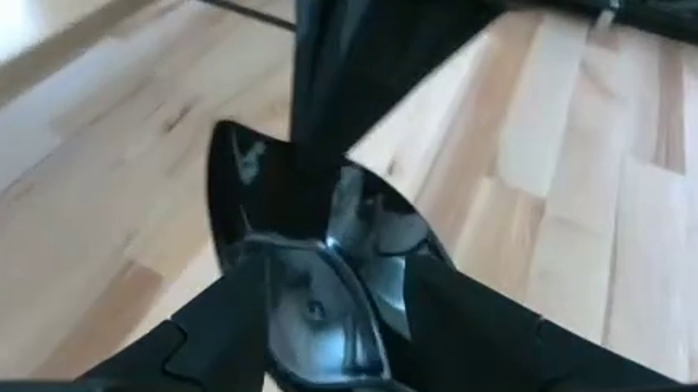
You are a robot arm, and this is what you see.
<question>From what the wrist cam shows, up or down to be dead-on the plate at pixel (322,298)?
a. down b. up</question>
<answer>a</answer>
<question>If we only count the gripper's forward direction, how far is the plate at pixel (322,298) from the fingertips?</question>
<answer>21mm</answer>
